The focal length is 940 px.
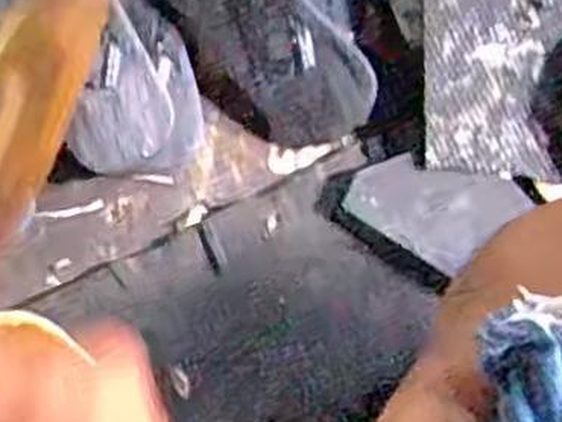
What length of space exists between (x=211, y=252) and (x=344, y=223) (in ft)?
0.272

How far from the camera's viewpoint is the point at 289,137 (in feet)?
2.020

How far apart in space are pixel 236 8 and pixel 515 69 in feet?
0.583

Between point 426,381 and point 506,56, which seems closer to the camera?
point 426,381

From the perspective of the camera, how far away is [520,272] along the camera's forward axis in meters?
0.462

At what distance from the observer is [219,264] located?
58.0 cm

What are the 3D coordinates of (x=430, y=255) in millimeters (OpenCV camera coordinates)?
(87, 26, 575)

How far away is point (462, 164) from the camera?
1.966ft

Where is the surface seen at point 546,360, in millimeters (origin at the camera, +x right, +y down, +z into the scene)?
(108, 62, 407)

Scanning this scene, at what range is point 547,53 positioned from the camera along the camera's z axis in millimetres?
611

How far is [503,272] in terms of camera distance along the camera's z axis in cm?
46.6

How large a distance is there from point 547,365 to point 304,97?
0.260 meters

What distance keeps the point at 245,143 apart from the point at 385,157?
0.293 ft

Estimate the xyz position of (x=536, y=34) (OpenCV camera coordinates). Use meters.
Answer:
(0.157, -0.110, 0.611)

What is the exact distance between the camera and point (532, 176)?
60.1cm

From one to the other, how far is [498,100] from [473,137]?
2.8 centimetres

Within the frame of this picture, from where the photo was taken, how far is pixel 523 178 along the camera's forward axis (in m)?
0.602

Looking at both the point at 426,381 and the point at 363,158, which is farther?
the point at 363,158

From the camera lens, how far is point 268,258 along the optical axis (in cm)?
58.1

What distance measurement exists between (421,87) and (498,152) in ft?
0.202

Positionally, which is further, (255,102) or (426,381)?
(255,102)
